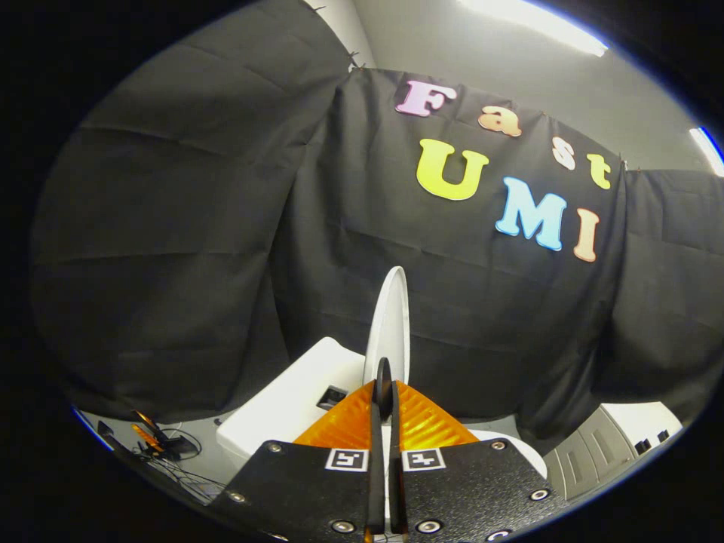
Q: Which is nearer in depth, the surface at (234, 259) or the surface at (442, 261)?
A: The surface at (234, 259)
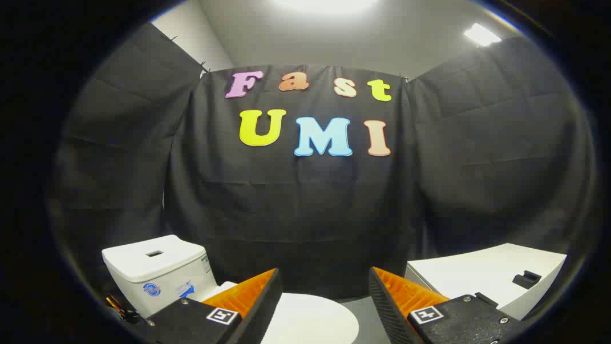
Q: Which is nearer in depth, the surface at (482, 197) or the surface at (363, 53)?
A: The surface at (482, 197)
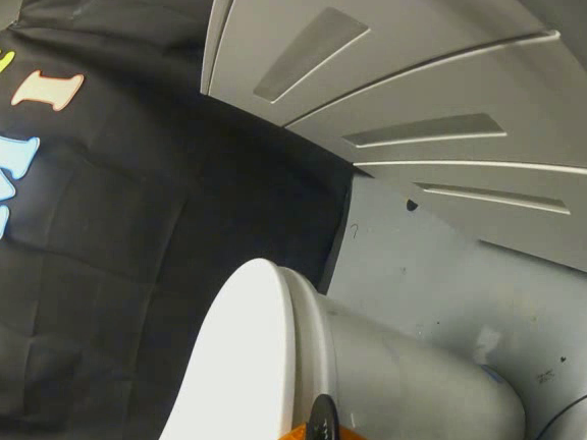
Q: Which is nearer in depth, the surface at (270, 238) or the surface at (568, 376)?
A: The surface at (568, 376)
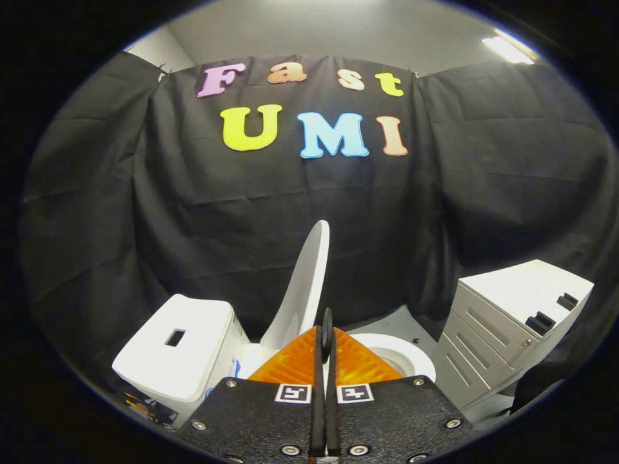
Q: Which is nearer in depth, the surface at (409, 178) or the surface at (215, 169)?
A: The surface at (215, 169)
